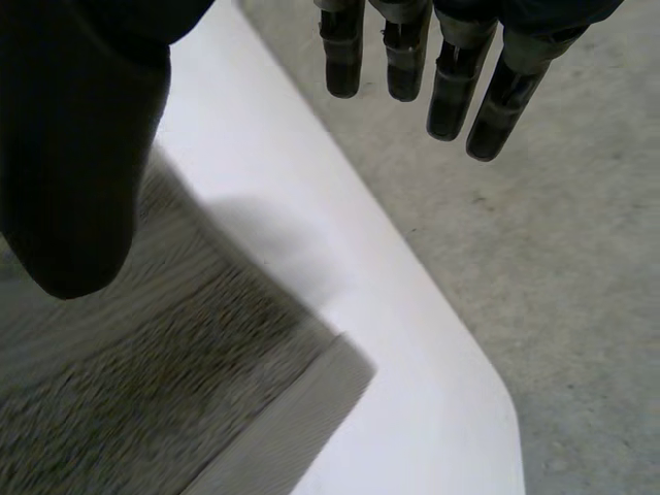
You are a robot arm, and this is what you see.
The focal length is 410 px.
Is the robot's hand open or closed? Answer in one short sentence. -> The robot's hand is open.
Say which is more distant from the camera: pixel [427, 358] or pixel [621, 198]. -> Pixel [621, 198].
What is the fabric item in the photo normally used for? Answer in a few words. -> Drying things
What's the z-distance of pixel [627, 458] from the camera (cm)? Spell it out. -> Forty-nine centimetres.
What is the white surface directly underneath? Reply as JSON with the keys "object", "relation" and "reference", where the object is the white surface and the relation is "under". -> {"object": "white surface", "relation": "under", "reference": "grey towel"}
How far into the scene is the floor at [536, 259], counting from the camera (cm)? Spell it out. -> Forty-eight centimetres.
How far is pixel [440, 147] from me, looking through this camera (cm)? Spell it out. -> Fifty centimetres.
